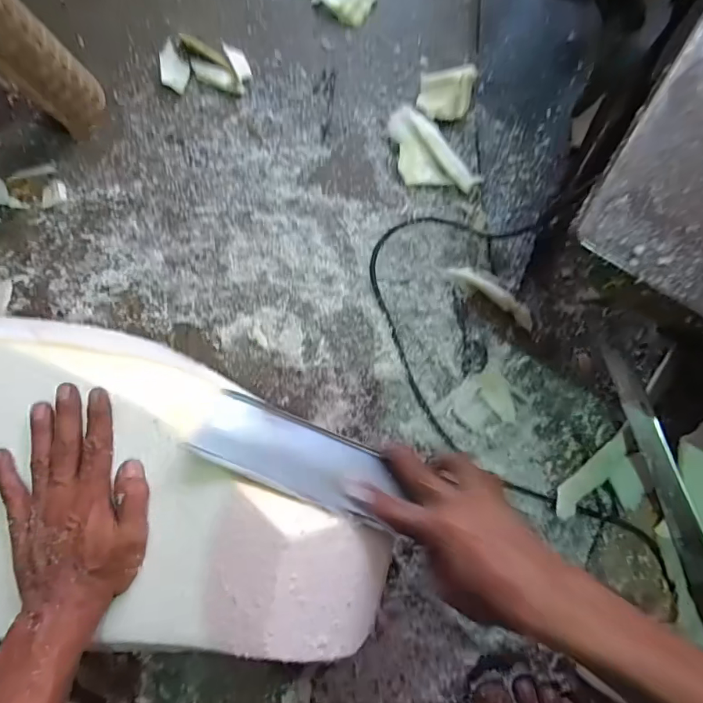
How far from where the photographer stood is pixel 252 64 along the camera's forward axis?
0.548 m

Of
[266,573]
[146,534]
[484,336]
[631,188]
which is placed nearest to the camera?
[631,188]

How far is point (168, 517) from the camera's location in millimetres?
365

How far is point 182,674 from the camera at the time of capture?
1.531 feet

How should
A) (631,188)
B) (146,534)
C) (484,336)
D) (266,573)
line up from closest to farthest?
(631,188) → (266,573) → (146,534) → (484,336)

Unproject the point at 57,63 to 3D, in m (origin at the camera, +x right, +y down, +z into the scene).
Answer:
(-0.300, -0.294, 0.467)

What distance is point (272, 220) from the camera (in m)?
0.523

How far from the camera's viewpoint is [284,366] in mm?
503

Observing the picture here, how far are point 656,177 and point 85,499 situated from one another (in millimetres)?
464

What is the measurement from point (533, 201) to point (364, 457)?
0.354 meters

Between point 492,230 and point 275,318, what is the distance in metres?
0.264

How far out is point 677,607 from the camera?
1.485ft

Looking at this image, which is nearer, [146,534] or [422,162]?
[146,534]

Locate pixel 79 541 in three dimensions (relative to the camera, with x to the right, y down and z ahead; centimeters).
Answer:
(-20.8, 14.5, 35.0)

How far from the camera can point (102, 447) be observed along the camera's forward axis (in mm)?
381

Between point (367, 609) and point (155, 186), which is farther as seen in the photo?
point (155, 186)

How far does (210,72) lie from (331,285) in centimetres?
29.4

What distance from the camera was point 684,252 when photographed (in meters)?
0.273

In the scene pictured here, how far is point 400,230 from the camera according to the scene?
520 millimetres

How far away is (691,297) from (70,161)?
617mm

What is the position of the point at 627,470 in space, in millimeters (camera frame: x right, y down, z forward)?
(291, 126, 483)

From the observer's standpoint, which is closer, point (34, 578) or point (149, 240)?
point (34, 578)

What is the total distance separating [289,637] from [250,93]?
559 millimetres
